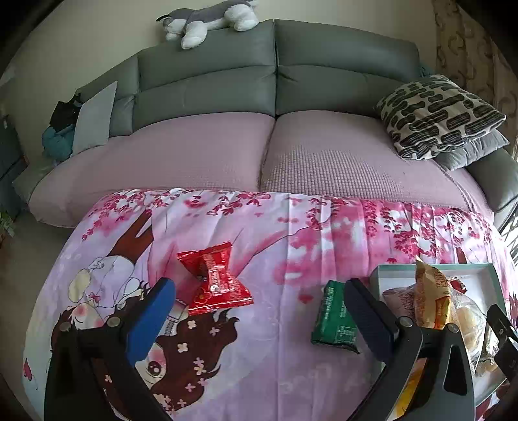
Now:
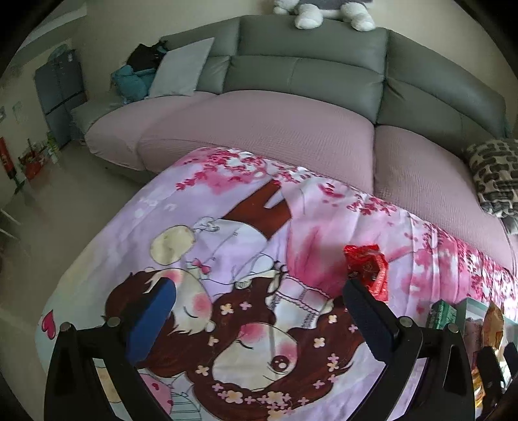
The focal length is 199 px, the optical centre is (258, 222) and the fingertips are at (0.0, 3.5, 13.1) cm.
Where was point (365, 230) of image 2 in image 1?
[225, 230]
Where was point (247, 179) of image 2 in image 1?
[128, 216]
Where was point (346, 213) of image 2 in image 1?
[205, 220]
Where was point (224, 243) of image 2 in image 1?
[106, 275]
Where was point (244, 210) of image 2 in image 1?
[121, 244]
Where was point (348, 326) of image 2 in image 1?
[209, 329]
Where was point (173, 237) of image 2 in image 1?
[78, 279]
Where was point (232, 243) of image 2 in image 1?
[111, 274]
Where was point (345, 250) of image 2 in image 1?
[179, 258]
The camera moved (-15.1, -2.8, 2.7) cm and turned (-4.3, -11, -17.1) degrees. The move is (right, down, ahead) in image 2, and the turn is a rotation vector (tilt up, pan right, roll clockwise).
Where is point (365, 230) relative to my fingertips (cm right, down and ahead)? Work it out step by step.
In image 1: (225, 230)
Lens distortion: too large to triangulate
Depth: about 26.8 cm
Right of the camera: about 16.1 cm
Down from the camera: about 1.1 cm
Offset = (right, down, depth) - fingertips = (16.1, 1.1, 26.8) - (0.0, 3.5, 13.1) = (16.1, -2.4, 13.7) cm
Between the fingers? no
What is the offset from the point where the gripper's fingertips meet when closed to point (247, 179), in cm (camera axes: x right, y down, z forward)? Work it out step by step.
In image 1: (128, 216)
Lens distortion: too large to triangulate
Depth: about 34.0 cm
Right of the camera: about -1.8 cm
Down from the camera: about -7.5 cm
Offset = (right, down, depth) - fingertips = (-1.8, -7.5, 34.0) - (0.0, 3.5, 13.1) = (-1.8, -11.0, 20.9) cm
Between the fingers? no
